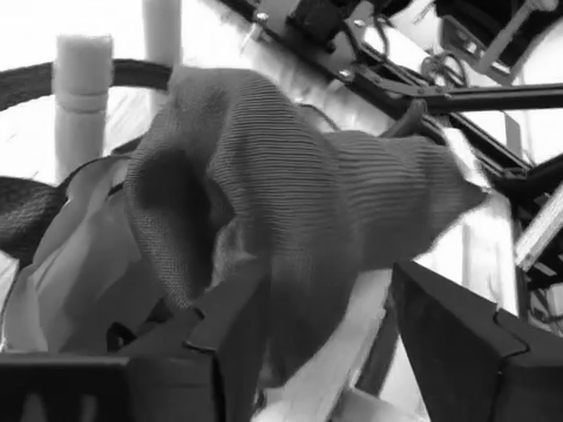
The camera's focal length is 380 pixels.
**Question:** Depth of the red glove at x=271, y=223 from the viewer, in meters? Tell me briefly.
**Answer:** Looks like 0.107 meters.

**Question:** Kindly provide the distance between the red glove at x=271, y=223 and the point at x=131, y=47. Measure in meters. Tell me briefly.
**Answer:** I'd say 0.301 meters.

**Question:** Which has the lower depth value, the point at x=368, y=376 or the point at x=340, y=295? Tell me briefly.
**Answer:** Going with the point at x=340, y=295.

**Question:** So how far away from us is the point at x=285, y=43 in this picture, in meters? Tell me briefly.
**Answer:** The point at x=285, y=43 sits about 0.411 meters away.

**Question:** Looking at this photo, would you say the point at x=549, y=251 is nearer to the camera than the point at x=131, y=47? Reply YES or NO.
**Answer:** NO

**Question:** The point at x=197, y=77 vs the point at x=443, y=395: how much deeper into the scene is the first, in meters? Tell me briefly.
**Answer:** My estimate is 0.043 meters.

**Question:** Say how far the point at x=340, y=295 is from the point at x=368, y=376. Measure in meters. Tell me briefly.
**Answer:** Approximately 0.083 meters.

